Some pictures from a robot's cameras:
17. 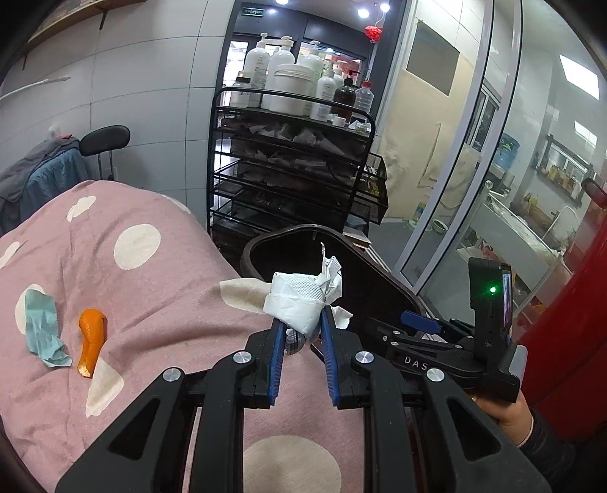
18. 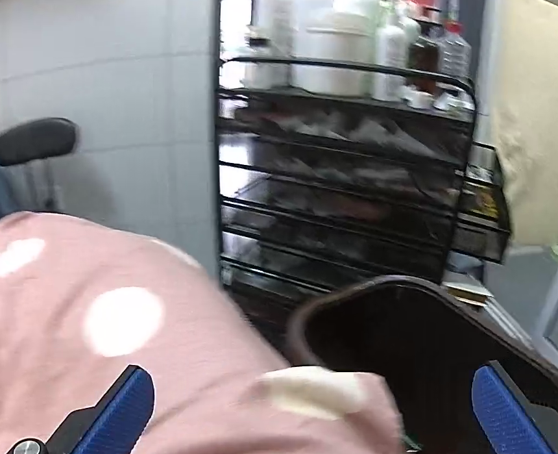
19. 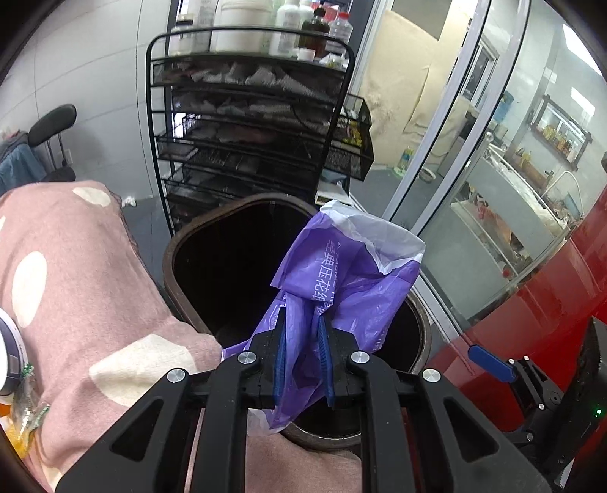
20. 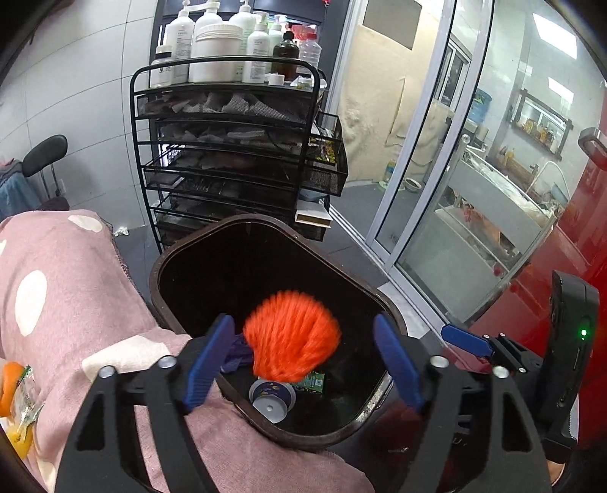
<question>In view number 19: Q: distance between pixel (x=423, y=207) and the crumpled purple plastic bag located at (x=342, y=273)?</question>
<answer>approx. 108.4 cm</answer>
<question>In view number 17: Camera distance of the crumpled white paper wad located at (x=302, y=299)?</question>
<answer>approx. 11.5 cm</answer>
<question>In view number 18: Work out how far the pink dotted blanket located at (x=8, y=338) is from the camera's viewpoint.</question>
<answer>approx. 27.3 cm</answer>
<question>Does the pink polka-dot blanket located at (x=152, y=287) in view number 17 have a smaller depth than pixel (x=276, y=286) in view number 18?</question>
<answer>yes</answer>
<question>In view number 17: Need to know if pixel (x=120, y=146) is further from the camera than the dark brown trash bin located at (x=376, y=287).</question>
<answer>yes</answer>
